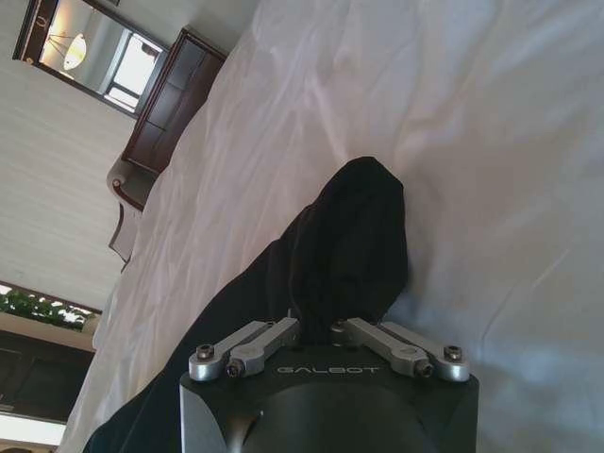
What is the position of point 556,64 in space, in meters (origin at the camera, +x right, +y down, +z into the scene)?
(0.120, -0.077, 0.170)

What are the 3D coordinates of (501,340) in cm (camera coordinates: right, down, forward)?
(8.0, 4.4, 14.5)

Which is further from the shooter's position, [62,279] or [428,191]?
[62,279]

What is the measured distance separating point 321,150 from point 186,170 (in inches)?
27.11

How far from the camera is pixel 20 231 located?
3.689 meters

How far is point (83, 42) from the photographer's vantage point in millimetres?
2973

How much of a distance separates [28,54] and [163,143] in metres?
1.237

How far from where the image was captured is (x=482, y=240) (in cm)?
16.8

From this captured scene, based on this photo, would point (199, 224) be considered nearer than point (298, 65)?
No

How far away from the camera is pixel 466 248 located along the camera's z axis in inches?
6.84

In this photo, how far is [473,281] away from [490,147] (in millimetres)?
69

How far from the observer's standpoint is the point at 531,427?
0.127 metres

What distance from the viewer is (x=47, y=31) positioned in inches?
112.94

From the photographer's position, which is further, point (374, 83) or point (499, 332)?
point (374, 83)

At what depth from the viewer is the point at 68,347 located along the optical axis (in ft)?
15.033

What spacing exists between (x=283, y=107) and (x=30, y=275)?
4524 mm

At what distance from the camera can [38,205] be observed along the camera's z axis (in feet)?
11.790
